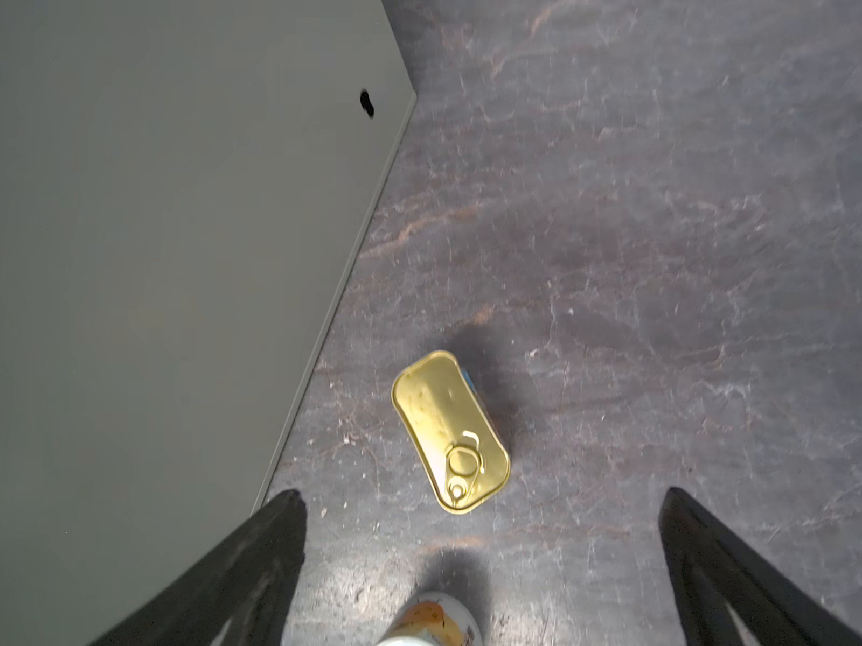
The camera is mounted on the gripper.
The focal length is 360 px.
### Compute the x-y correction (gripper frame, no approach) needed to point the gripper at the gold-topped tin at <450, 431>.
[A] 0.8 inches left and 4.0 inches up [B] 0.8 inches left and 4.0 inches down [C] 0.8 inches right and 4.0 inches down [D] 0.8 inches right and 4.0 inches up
B

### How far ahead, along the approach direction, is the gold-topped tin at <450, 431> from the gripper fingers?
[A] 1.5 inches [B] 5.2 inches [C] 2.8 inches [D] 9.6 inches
B

